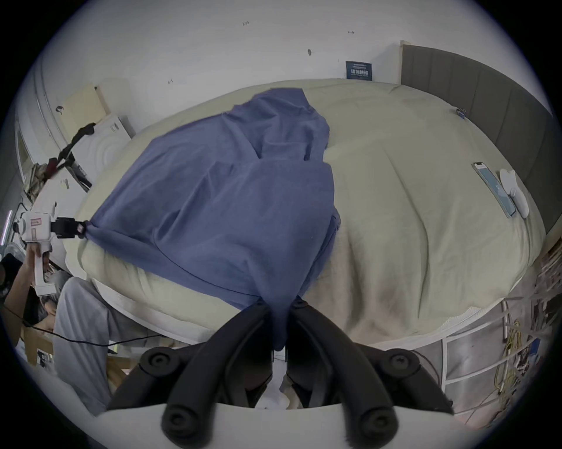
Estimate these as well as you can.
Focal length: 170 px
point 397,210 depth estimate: 15.5 cm.
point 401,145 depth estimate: 21.6 cm.
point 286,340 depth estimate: 8.8 cm.
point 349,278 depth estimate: 13.0 cm.
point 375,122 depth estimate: 26.4 cm.
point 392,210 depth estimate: 15.6 cm.
